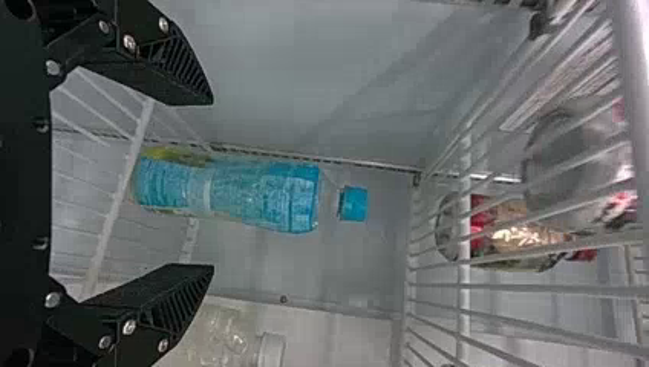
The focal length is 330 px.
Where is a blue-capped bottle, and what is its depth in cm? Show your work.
Pixel: (262, 193)
Edge pixels: (134, 178), (366, 207)
Span in pixels = sqrt((366 - 134)^2 + (207 - 178)^2) = 234 px
True span ≈ 20.1 cm
Distance = focal length * true span / span in pixels = 330 * 20.1 / 234 = 28.3 cm
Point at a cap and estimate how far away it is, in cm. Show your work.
Pixel: (352, 210)
Edge pixels: (352, 221), (354, 187)
Span in pixels = sqrt((354 - 352)^2 + (221 - 187)^2) = 34 px
True span ≈ 2.9 cm
Distance = focal length * true span / span in pixels = 330 * 2.9 / 34 = 28.1 cm
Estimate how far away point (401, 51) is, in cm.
22.3
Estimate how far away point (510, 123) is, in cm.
29.5
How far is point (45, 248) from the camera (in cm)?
7.8
